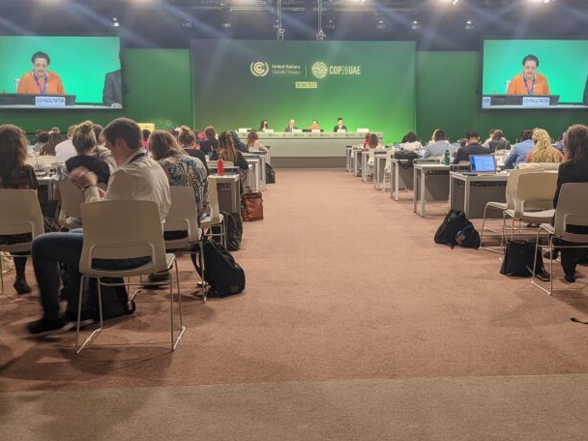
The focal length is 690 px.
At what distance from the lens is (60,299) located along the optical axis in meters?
4.51

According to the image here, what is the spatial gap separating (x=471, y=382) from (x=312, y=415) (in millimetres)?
848

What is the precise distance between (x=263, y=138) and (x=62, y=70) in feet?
19.1

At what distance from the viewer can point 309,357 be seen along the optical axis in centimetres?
374

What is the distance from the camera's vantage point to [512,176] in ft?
20.4

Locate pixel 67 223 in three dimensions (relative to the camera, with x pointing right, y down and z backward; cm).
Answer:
(-165, 3, -520)

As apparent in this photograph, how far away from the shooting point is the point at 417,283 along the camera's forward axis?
5.46 metres

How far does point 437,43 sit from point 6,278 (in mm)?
16072

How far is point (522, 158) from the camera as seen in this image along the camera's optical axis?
8.31 m

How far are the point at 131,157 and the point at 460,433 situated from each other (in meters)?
2.50

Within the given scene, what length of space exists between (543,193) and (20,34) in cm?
1690

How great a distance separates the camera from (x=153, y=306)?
194 inches

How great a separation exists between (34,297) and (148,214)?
1952 mm

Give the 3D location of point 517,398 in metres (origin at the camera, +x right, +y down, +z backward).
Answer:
(1.03, 0.82, -3.08)

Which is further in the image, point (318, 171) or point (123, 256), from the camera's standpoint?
point (318, 171)

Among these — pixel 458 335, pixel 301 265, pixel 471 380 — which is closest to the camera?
pixel 471 380

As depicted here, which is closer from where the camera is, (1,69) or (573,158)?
(573,158)

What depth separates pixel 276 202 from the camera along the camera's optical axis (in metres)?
11.2

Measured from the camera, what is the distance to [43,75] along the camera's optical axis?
62.9ft

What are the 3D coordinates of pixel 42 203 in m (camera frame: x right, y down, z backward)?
(-2.44, -0.16, -6.91)

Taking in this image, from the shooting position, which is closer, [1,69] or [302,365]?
[302,365]

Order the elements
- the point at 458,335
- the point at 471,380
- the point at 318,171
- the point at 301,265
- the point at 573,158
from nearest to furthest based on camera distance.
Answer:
the point at 471,380 → the point at 458,335 → the point at 573,158 → the point at 301,265 → the point at 318,171

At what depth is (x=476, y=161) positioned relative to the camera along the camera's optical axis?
25.5ft
